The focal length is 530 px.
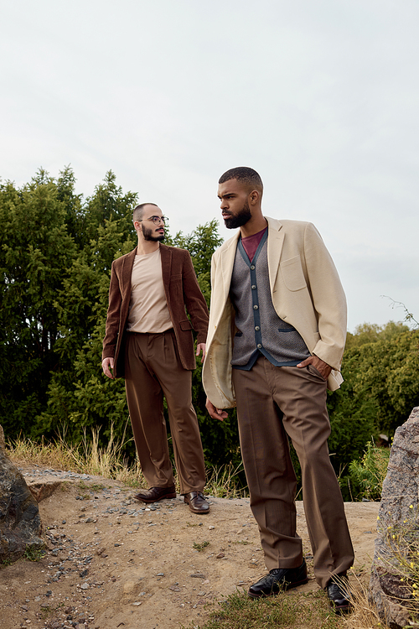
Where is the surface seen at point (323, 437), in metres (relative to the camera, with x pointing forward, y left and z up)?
(2.72, -0.59, -0.63)

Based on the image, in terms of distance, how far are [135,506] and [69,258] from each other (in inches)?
281

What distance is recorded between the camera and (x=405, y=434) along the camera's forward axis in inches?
102

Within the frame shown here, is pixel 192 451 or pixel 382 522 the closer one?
pixel 382 522

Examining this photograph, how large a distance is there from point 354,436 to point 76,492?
6.85 meters

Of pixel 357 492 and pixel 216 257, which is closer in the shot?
pixel 216 257

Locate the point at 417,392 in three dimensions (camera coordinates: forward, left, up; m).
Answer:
(17.64, -6.96, -2.62)

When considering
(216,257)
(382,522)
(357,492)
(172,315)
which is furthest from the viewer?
(357,492)

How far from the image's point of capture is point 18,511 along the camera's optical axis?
155 inches

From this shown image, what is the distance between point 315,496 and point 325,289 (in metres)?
1.08

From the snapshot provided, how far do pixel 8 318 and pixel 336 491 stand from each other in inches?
368

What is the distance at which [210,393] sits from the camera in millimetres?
3211

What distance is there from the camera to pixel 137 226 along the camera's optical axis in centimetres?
467

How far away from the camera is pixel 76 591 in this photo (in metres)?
3.53

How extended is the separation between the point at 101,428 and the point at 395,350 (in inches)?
536

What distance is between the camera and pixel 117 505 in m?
4.84

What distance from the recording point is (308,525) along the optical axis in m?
2.77

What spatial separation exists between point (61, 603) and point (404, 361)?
17.1 meters

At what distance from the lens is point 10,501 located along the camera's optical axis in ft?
12.7

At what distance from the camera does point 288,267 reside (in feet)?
9.52

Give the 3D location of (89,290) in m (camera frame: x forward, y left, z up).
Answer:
(10.10, 2.30, 0.46)

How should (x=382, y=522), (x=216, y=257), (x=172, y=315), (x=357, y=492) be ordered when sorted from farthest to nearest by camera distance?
(x=357, y=492), (x=172, y=315), (x=216, y=257), (x=382, y=522)
